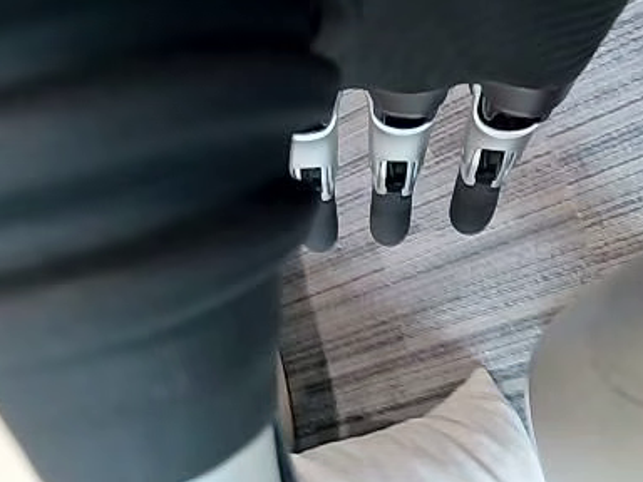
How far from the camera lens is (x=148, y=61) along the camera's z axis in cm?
5.0

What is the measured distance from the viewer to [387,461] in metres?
0.41

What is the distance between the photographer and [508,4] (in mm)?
77

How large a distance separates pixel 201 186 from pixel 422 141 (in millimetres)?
111

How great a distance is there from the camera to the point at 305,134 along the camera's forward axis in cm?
13.3

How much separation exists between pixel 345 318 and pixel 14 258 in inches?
22.88

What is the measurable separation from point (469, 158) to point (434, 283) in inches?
17.45

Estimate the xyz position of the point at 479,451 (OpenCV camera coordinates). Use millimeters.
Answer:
(148, 195, 451)

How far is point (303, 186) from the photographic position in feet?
0.24

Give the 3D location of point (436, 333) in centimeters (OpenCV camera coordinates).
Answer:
(13.3, 10.7, 56.8)

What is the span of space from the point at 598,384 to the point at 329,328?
0.45 meters

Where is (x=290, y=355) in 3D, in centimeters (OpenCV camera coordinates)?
(-3.9, 14.8, 64.8)

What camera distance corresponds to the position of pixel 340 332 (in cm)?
62.2

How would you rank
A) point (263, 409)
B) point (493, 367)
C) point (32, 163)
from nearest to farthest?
point (32, 163) < point (263, 409) < point (493, 367)

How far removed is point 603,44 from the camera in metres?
0.54

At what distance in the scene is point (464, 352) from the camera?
0.55 meters

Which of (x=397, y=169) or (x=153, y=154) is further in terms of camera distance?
(x=397, y=169)

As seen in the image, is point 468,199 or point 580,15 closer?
point 580,15

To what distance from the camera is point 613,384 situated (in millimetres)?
184

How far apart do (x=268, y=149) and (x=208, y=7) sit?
0.02 meters

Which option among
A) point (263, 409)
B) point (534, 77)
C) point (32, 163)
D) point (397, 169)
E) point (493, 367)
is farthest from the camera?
point (493, 367)

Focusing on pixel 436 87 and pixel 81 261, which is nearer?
pixel 81 261

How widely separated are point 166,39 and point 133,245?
2.0 cm
